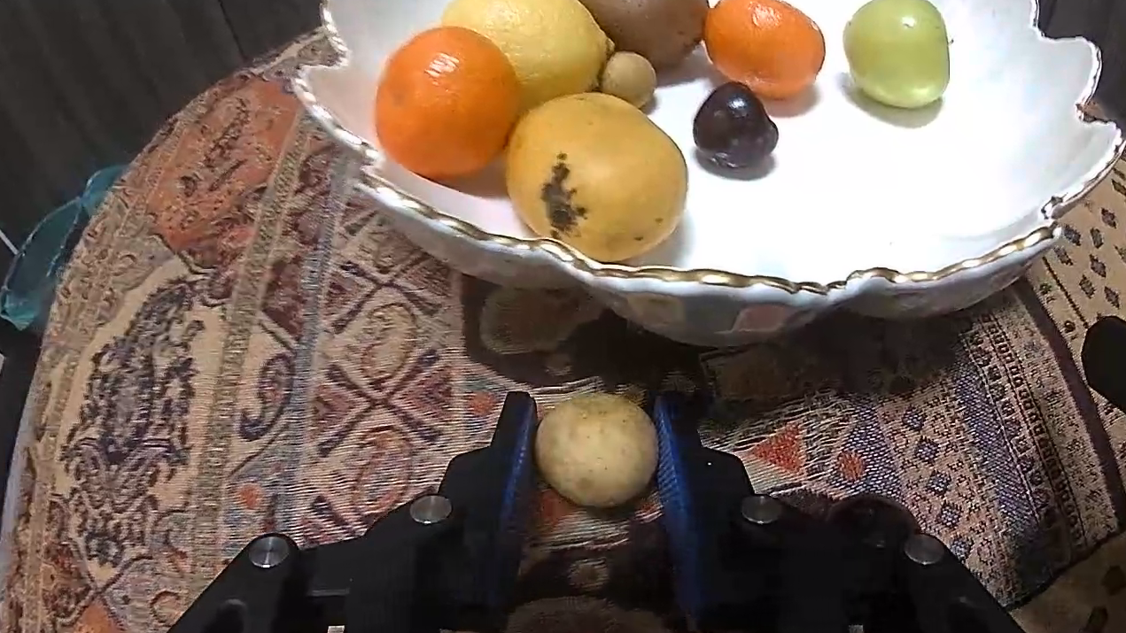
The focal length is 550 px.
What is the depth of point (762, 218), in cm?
17.0
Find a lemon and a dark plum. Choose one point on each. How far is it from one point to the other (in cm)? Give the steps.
Lemon: pixel (544, 29), depth: about 17.0 cm
Dark plum: pixel (735, 133), depth: about 16.7 cm
Difference in the image plane: about 7.2 cm
Depth difference = 17.0 - 16.7 = 0.3 cm
Distance = sqrt(difference in the image plane^2 + depth difference^2) = sqrt(7.2^2 + 0.3^2) = 7.2 cm
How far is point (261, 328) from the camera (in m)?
0.16
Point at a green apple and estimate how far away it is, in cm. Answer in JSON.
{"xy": [898, 45], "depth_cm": 17.0}
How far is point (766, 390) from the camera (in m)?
0.14
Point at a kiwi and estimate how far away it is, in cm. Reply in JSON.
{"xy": [647, 1], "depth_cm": 18.8}
